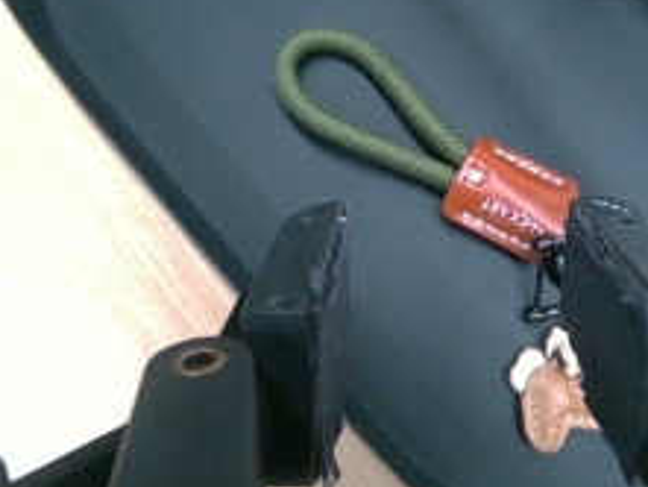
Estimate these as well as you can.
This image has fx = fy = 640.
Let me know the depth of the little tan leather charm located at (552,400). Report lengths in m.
It's 0.169 m away.

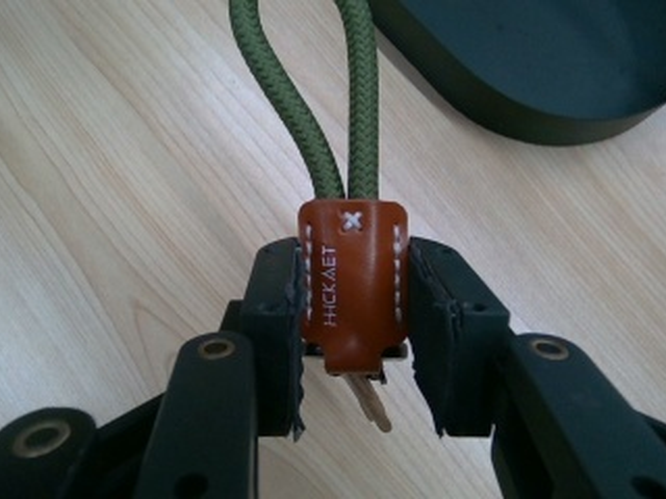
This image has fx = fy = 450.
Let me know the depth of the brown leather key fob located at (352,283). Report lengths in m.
It's 0.095 m away.

